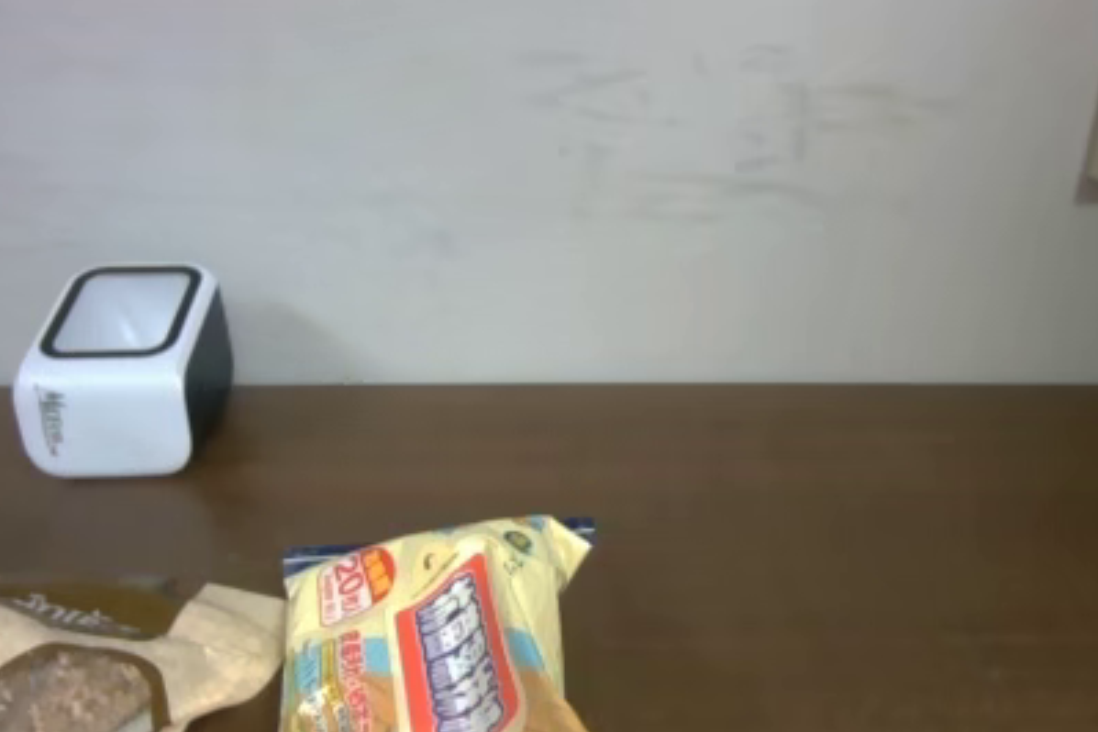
How wide is the white barcode scanner at [125, 378], so I know how far to open the claw, in centimeters? No need to be exact.

12

